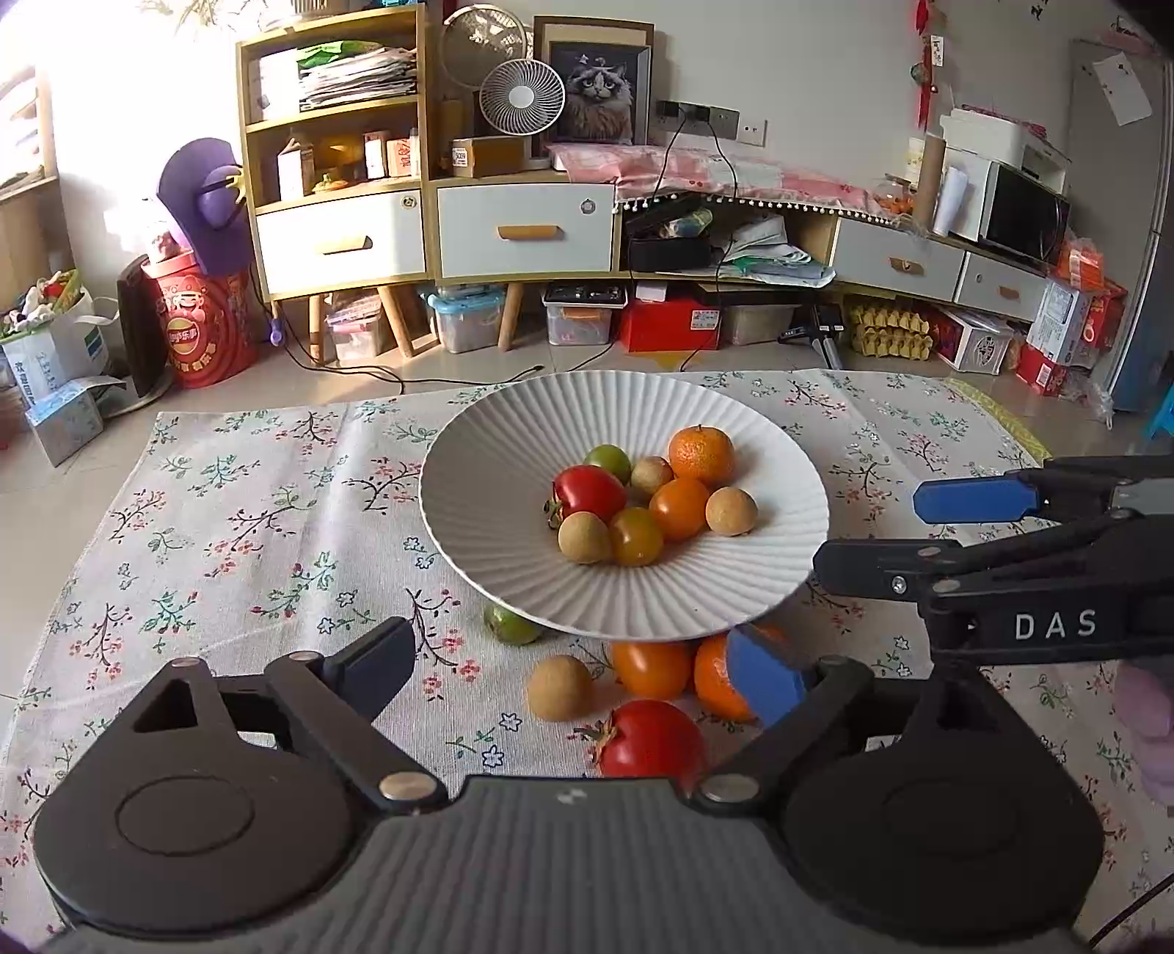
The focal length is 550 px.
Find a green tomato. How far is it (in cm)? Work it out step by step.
Pixel: (610, 461)
Opposite edges: (592, 450), (632, 472)
Size in pixels = √((632 − 592)² + (472 − 450)²) = 46 px
Actual size ≈ 2.5 cm
Distance = focal length × actual size ÷ size in pixels = 550 × 2.5 ÷ 46 = 29.9 cm
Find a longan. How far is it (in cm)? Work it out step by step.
Pixel: (560, 687)
Opposite edges: (527, 688), (592, 688)
Size in pixels = 592 − 527 = 65 px
Actual size ≈ 2.6 cm
Distance = focal length × actual size ÷ size in pixels = 550 × 2.6 ÷ 65 = 22.0 cm
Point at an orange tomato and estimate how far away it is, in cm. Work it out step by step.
Pixel: (679, 507)
Opposite edges: (669, 482), (699, 534)
Size in pixels = √((699 − 669)² + (534 − 482)²) = 60 px
Actual size ≈ 3.1 cm
Distance = focal length × actual size ÷ size in pixels = 550 × 3.1 ÷ 60 = 28.4 cm
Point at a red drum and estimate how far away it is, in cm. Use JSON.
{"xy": [199, 338], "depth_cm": 102.9}
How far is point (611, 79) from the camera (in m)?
1.003
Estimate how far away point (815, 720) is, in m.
0.073
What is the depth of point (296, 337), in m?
1.148
